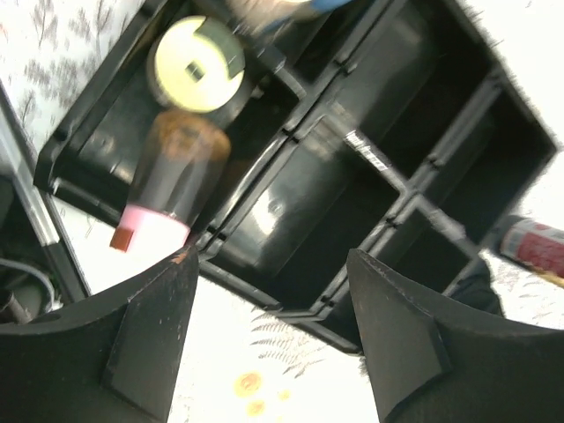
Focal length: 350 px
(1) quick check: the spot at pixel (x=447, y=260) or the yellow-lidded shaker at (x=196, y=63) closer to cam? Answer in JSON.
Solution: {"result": "yellow-lidded shaker at (x=196, y=63)"}
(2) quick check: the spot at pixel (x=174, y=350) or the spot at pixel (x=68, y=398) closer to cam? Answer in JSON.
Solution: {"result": "spot at pixel (x=68, y=398)"}
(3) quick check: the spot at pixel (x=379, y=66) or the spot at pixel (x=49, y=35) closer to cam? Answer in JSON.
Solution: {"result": "spot at pixel (x=49, y=35)"}
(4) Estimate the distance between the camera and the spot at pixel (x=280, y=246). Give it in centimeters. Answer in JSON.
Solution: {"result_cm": 36.2}
